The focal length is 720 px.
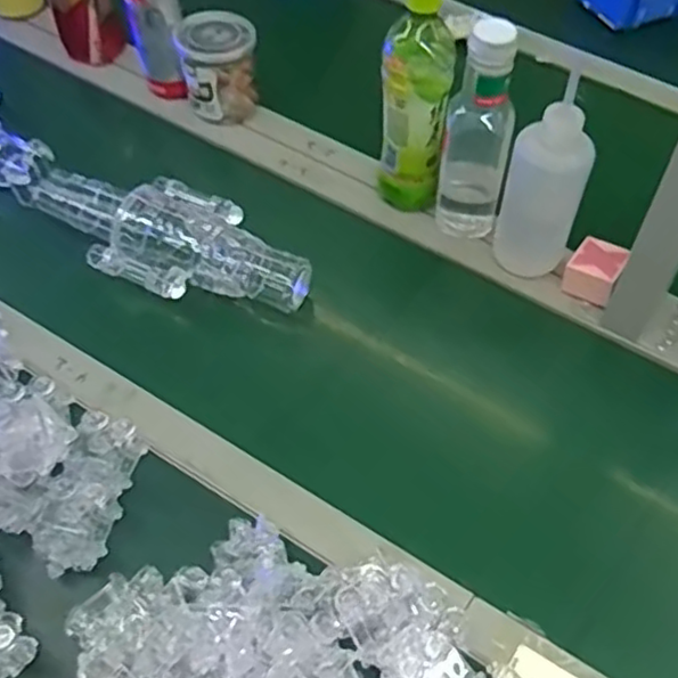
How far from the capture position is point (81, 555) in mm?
537

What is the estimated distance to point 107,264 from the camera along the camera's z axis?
2.300 feet

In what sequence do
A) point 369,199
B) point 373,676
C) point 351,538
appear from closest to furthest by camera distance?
point 373,676 < point 351,538 < point 369,199

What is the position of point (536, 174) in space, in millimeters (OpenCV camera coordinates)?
(175, -141, 640)

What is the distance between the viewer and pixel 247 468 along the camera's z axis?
0.64m

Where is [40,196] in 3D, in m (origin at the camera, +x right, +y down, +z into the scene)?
(-0.290, -0.134, 0.761)

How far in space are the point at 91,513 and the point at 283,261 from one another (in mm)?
279

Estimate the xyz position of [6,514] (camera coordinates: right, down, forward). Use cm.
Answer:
(-24.6, 13.3, 54.6)

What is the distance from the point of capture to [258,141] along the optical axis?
859 millimetres

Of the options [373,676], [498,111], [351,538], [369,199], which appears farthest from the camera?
[369,199]

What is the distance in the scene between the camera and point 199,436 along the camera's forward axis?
0.64m

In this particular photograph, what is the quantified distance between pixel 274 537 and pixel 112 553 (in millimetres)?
126

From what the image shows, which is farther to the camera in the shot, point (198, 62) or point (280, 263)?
point (198, 62)

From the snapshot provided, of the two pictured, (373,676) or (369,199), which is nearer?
(373,676)

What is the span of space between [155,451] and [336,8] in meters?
1.04

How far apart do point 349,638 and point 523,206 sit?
0.42 meters

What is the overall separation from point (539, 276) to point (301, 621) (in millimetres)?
432

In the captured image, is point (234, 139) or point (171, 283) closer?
point (171, 283)

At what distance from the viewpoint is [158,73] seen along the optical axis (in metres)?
0.89

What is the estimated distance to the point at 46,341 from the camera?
25.75 inches

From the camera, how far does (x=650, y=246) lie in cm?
59.8

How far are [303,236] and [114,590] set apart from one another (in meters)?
0.48

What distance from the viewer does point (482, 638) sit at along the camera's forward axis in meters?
0.49
